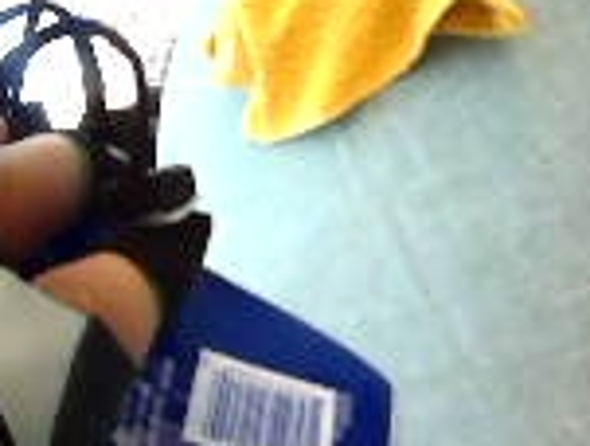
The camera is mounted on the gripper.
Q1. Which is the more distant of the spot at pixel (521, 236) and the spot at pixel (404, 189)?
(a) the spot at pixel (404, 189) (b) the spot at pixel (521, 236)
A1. (a) the spot at pixel (404, 189)

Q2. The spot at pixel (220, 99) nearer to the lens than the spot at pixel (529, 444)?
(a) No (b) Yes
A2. (a) No

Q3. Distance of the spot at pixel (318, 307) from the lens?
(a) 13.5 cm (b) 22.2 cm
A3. (b) 22.2 cm

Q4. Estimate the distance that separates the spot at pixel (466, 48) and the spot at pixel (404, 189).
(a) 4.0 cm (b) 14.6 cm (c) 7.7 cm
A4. (c) 7.7 cm

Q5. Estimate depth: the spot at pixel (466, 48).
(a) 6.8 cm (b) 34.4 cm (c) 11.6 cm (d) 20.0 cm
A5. (c) 11.6 cm

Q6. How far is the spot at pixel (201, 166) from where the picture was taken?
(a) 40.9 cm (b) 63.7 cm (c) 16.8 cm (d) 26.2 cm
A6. (a) 40.9 cm

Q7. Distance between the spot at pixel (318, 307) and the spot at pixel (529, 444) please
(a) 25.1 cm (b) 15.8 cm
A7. (b) 15.8 cm

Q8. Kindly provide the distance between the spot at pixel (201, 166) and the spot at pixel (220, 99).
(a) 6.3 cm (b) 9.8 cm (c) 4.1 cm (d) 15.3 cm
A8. (b) 9.8 cm

